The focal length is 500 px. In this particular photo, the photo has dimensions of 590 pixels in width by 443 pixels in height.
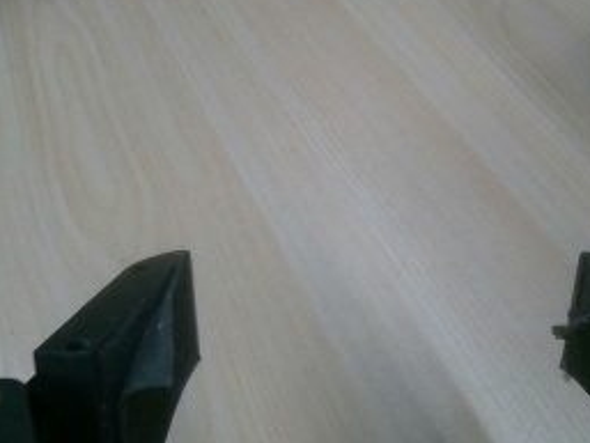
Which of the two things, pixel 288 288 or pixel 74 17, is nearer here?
pixel 288 288

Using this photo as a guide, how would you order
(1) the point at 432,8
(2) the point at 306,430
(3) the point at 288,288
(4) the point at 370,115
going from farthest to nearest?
(1) the point at 432,8 > (4) the point at 370,115 > (3) the point at 288,288 > (2) the point at 306,430

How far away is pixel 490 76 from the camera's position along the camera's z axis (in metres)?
0.202

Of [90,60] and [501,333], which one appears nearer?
[501,333]

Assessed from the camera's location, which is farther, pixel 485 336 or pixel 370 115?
pixel 370 115

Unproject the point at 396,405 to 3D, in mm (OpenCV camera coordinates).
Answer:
(29, 53, 139)

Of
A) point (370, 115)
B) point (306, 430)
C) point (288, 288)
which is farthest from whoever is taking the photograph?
point (370, 115)

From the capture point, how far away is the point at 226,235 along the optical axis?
0.175m

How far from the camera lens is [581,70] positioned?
0.653 ft

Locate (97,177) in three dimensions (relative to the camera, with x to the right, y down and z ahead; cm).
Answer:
(-7.3, -1.6, 19.4)

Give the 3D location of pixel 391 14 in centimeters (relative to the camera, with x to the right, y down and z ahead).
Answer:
(4.4, -9.4, 22.8)

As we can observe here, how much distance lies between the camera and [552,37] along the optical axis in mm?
211

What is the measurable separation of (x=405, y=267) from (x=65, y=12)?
0.668 feet

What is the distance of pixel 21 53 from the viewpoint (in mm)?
236

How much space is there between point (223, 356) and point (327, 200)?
0.064 metres

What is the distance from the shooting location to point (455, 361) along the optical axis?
143 millimetres

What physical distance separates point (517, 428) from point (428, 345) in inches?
1.30

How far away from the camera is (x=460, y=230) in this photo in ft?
0.544

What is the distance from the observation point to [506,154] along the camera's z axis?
0.592ft

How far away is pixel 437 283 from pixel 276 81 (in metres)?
0.110

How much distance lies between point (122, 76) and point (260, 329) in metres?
0.132

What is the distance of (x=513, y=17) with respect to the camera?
219 millimetres

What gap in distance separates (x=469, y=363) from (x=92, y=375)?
0.367 ft
